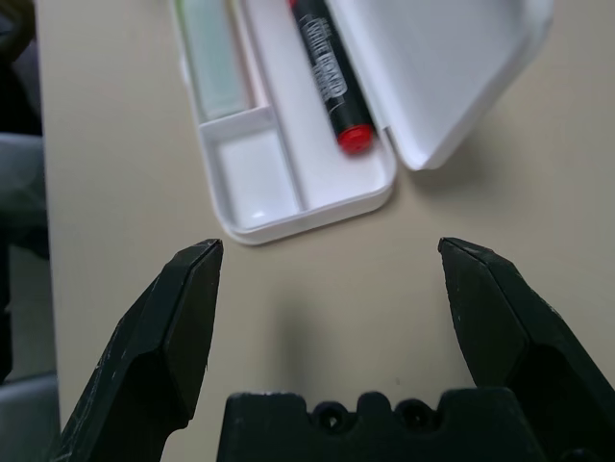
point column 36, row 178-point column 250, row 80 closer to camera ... point column 250, row 80
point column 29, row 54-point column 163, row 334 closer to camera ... point column 163, row 334
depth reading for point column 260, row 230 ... 0.173 meters
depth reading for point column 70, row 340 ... 0.171 meters
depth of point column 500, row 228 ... 0.170 meters
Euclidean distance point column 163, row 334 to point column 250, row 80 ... 0.167 meters
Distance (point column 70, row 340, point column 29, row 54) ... 1.281 meters
